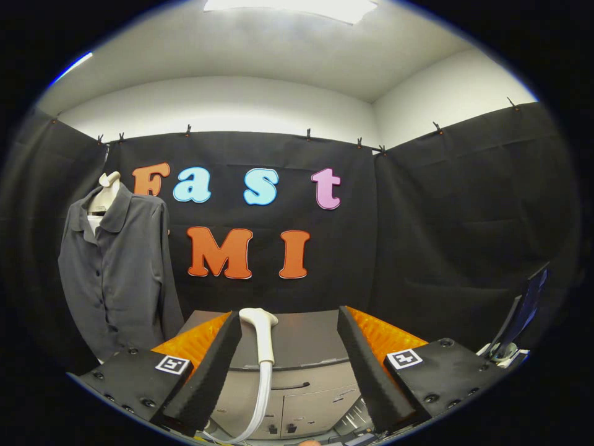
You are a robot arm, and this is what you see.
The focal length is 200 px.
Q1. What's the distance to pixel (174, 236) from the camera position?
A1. 101.9 centimetres

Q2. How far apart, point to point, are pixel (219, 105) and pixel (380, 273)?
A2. 205.7 centimetres

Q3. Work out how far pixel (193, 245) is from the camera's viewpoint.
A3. 105.4 centimetres

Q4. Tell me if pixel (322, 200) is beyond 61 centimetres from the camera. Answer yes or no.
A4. yes

